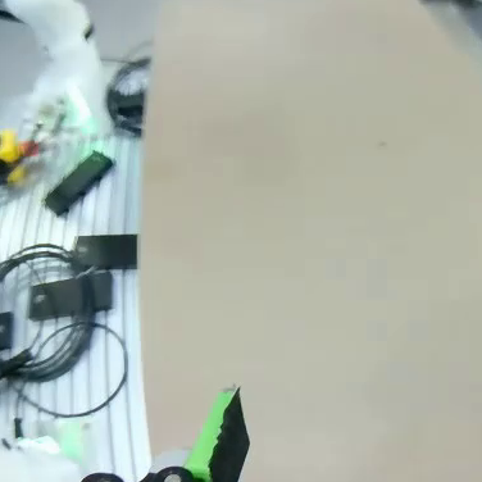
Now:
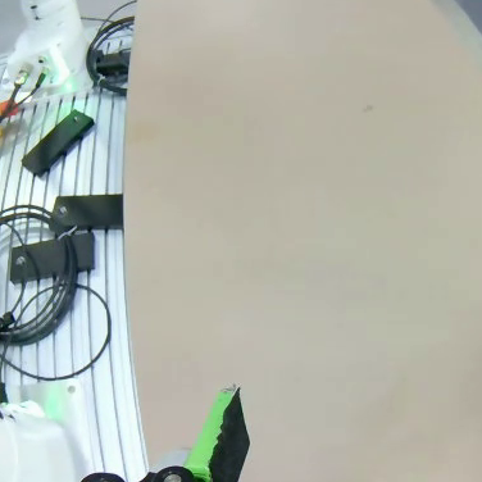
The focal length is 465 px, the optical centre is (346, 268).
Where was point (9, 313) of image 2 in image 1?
[27, 350]
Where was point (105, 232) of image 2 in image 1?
[123, 272]
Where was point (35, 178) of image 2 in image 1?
[54, 218]
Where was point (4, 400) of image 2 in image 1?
[20, 435]
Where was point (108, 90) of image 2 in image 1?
[127, 131]
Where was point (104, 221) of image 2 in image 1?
[122, 261]
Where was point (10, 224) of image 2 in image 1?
[30, 263]
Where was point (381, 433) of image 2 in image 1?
[393, 474]
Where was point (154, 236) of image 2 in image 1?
[167, 276]
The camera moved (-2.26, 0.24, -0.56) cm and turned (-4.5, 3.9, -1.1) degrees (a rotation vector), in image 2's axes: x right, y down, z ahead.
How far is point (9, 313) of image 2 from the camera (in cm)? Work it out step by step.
Match in image 1: (27, 350)
Lens distortion: too large to triangulate
Depth ≈ 54.5 cm
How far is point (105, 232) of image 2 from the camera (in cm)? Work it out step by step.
Match in image 1: (123, 272)
Lens distortion: too large to triangulate
Depth ≈ 66.2 cm
